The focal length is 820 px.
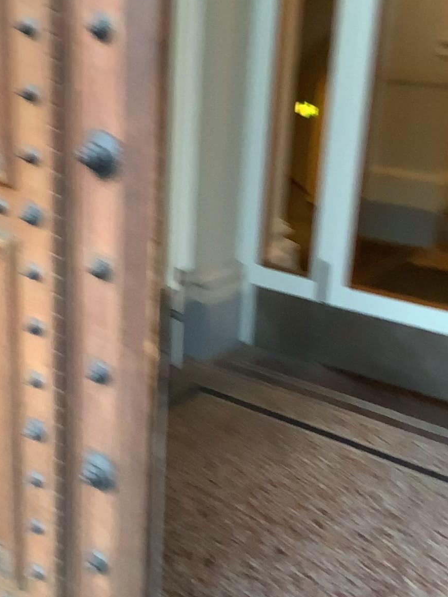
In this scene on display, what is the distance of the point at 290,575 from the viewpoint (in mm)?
2432

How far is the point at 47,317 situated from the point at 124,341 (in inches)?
7.0

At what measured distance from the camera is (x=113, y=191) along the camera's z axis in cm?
128

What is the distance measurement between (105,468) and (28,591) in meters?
0.42

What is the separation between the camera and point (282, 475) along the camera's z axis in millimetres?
2953

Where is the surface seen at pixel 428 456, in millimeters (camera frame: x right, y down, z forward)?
(766, 591, 3120)

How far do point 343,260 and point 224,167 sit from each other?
692 millimetres

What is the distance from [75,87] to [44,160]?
0.50 ft

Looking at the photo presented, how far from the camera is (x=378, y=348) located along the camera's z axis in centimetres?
372

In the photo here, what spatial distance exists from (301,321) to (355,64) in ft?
3.93

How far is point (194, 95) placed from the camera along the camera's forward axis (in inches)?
139

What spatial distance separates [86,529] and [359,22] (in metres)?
2.62

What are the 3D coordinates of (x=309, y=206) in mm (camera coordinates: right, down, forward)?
(404, -437, 3876)

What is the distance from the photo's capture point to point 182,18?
3.37 metres

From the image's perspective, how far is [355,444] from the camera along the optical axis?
3188 mm

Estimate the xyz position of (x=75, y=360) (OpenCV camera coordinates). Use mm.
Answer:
(-256, 106, 1395)

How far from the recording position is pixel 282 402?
351 centimetres

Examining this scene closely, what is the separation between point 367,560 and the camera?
252 cm
